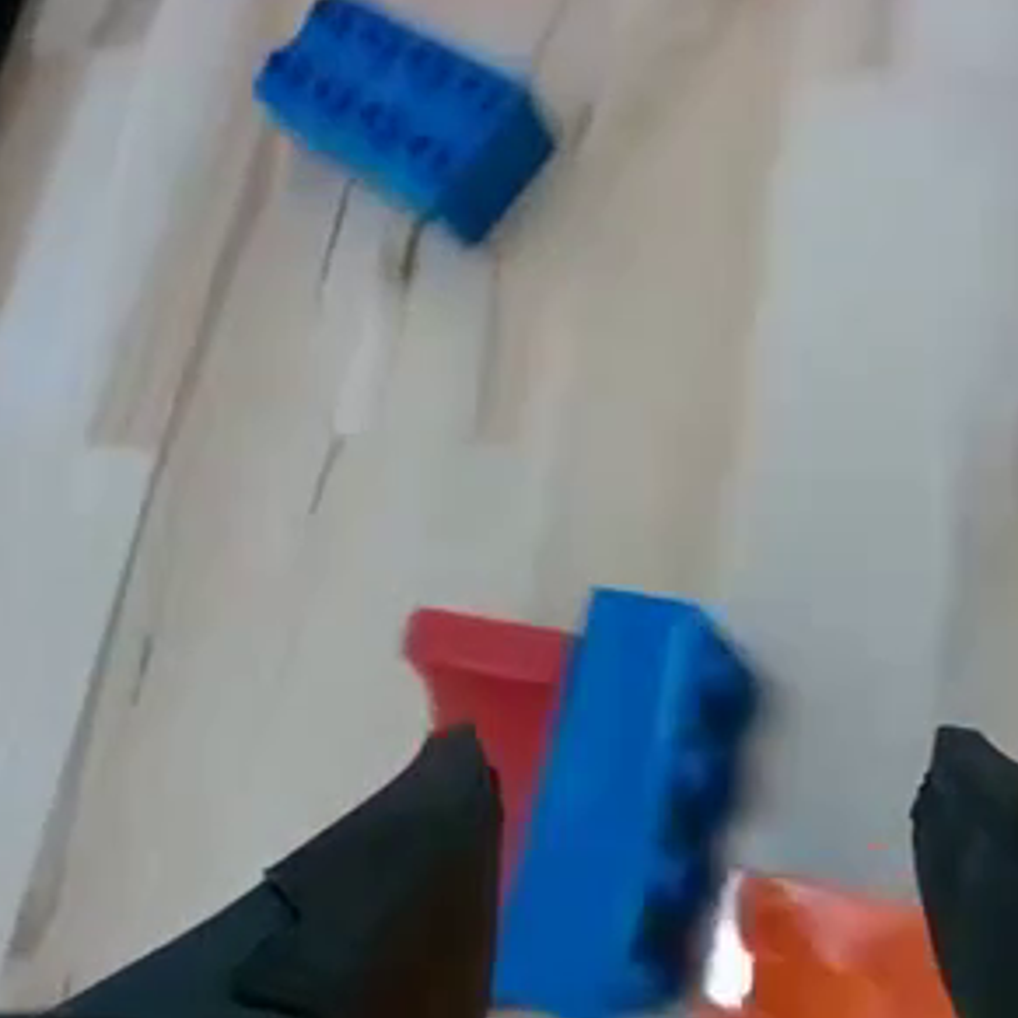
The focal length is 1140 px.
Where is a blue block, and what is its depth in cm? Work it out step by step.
Location: (383, 96)
Opposite edges: (363, 181), (446, 47)
Span in the image = sqrt((446 - 363)^2 + (181 - 47)^2) = 158 px
Real span: about 3.3 cm
Depth = focal length * real span / span in the image = 1140 * 3.3 / 158 = 23.8 cm
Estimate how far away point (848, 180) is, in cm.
22.6
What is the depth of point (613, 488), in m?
0.222
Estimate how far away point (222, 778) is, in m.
0.228
